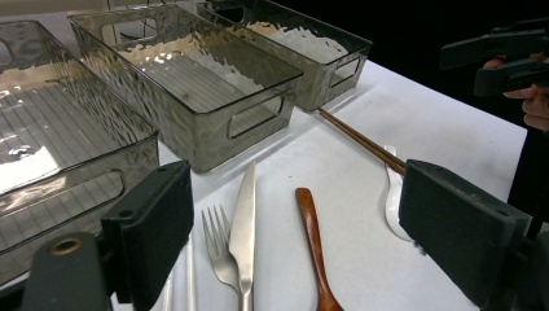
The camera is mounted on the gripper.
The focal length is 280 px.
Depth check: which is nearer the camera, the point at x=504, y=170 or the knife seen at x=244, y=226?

The knife seen at x=244, y=226

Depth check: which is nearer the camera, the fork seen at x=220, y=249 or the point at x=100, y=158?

The point at x=100, y=158

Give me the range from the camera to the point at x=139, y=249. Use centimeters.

6.1 centimeters

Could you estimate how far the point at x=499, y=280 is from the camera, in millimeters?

64 millimeters

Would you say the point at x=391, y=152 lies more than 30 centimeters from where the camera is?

Yes

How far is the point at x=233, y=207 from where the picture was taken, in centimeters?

26.7 centimeters

